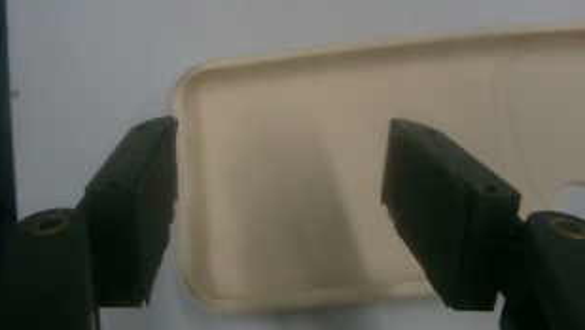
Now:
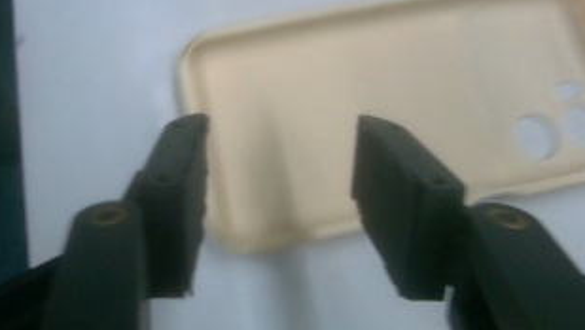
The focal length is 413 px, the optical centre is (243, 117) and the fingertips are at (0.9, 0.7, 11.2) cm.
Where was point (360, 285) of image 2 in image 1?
out of view
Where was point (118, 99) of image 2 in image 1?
[110, 142]
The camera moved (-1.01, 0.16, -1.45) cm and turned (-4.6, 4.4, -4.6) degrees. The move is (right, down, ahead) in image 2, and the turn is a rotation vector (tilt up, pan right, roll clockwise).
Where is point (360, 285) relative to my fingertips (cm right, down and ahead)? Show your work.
Same point in image 1: out of view, so can't triangulate
Depth by eye ~ 14.6 cm
Right of the camera = (x - centre x) * depth / focal length = (360 - 243) * 14.6 / 413 = 4.1 cm
Down from the camera = (y - centre y) * depth / focal length = (285 - 117) * 14.6 / 413 = 5.9 cm
From the fingertips = (right, down, depth) - fingertips = (4.1, 5.9, 14.6) - (0.9, 0.7, 11.2) = (3.2, 5.2, 3.4) cm
Between the fingers? no
